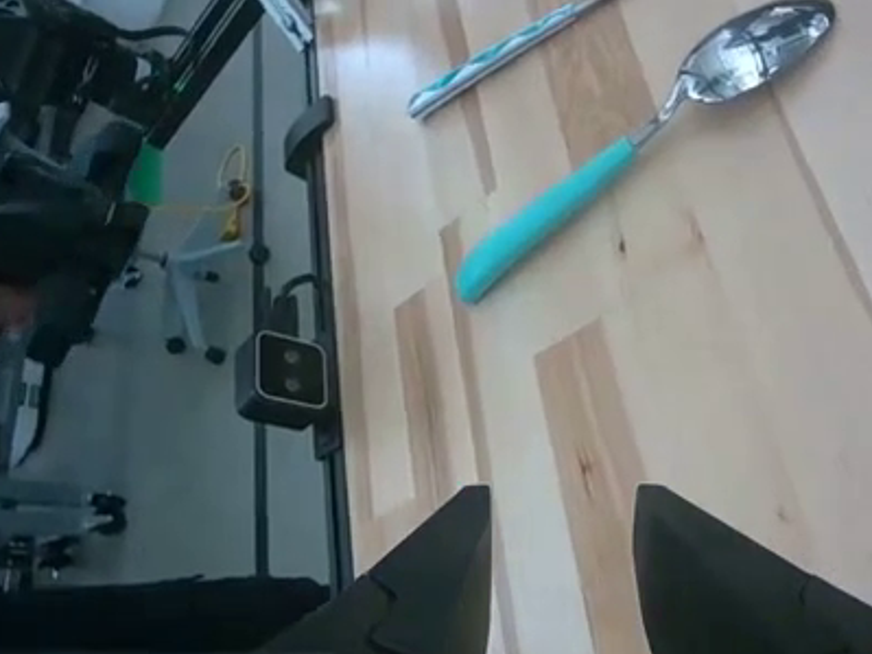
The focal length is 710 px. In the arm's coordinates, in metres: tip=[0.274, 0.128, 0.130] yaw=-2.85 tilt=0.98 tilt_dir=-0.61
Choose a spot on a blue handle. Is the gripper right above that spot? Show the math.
Blue handle: pixel (558, 206)
Going straight down, the gripper lands at: (861, 576)
Error right in the picture ≈ -0.093 m
Error up in the picture ≈ 0.160 m
Picture right, in the arm's axes = (cos(yaw), sin(yaw)) = (cos(-2.85), sin(-2.85)) = (-0.958, -0.287)
Picture up, in the arm's axes = (-sin(yaw), cos(yaw)) = (0.287, -0.958)
Move = error right × picture right + error up × picture up = -0.093 × (-0.958, -0.287) + 0.160 × (0.287, -0.958) = (0.135, -0.127) m
Target = tip + move = (0.274, 0.128) + (0.135, -0.127) = (0.409, 0.001) m
Length of the move = √(0.135² + (-0.127)²) = 0.185 m
Lined up (within 0.02 m)? 0.185 ≥ 0.02, so no
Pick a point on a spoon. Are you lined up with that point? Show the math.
Spoon: pixel (766, 38)
Going straight down, the gripper lands at: (861, 576)
Error right in the picture ≈ 0.002 m
Error up in the picture ≈ 0.191 m
Picture right, in the arm's axes = (cos(yaw), sin(yaw)) = (cos(-2.85), sin(-2.85)) = (-0.958, -0.287)
Picture up, in the arm's axes = (-sin(yaw), cos(yaw)) = (0.287, -0.958)
Move = error right × picture right + error up × picture up = 0.002 × (-0.958, -0.287) + 0.191 × (0.287, -0.958) = (0.053, -0.184) m
Target = tip + move = (0.274, 0.128) + (0.053, -0.184) = (0.327, -0.056) m
Length of the move = √(0.053² + (-0.184)²) = 0.191 m
Lined up (within 0.02 m)? 0.191 ≥ 0.02, so no
